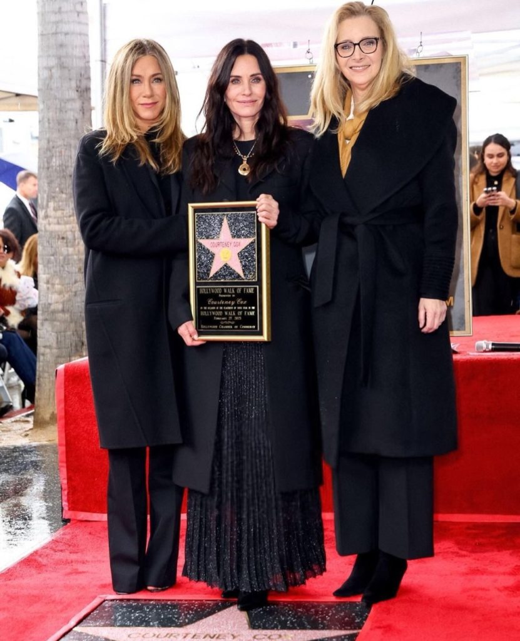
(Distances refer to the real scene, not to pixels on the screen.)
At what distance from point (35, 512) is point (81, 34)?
340cm

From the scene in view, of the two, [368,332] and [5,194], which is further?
[5,194]

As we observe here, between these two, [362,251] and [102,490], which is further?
[102,490]

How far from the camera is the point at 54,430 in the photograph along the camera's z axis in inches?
262

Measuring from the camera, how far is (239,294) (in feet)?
10.0

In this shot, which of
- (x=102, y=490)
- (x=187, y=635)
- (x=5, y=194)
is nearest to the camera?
(x=187, y=635)

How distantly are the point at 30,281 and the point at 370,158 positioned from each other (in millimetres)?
5478

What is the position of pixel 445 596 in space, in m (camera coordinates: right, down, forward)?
(0.63, 0.95, 3.32)

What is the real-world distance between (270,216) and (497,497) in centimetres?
190

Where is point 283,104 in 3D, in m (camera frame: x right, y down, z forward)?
(0.08, -0.72, 3.22)

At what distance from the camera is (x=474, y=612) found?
3.16 meters

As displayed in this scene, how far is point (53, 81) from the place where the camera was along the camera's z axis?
21.4 feet

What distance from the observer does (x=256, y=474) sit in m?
3.18

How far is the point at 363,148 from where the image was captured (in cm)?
311

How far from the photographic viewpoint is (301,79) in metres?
4.63

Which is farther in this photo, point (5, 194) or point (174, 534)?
point (5, 194)

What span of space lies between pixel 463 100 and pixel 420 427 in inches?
78.5

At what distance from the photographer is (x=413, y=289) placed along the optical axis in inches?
122

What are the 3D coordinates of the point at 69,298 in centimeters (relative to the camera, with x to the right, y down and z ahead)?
(-129, -15, 656)

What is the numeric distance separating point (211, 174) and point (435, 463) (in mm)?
1810

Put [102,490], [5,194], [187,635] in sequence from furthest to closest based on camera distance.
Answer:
[5,194] → [102,490] → [187,635]

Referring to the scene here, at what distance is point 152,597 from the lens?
3396 mm

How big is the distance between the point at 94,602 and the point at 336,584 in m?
0.86
